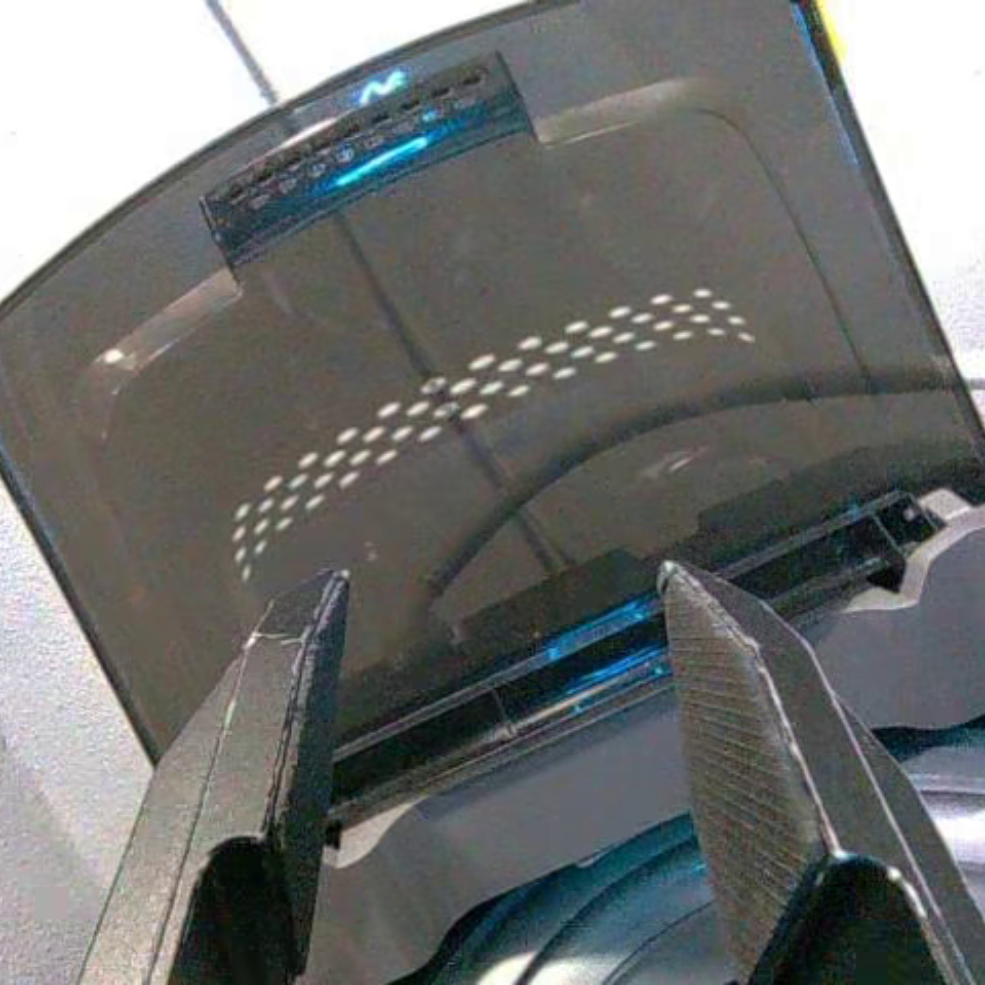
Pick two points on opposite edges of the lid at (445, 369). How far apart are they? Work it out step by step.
True span ≈ 41.0 cm
Endpoints: (33, 528), (883, 201)
Span in the image = √((883 − 33)² + (528 − 201)²) = 911 px
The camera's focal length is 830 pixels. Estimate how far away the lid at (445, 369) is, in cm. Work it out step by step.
Depth = focal length × true span / span in the image = 830 × 41.0 / 911 = 37.4 cm
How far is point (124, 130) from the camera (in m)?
0.485
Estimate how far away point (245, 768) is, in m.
0.074
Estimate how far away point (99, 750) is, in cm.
54.9
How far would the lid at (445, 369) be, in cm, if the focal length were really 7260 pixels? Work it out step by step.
Depth = focal length × true span / span in the image = 7260 × 41.0 / 911 = 326.7 cm
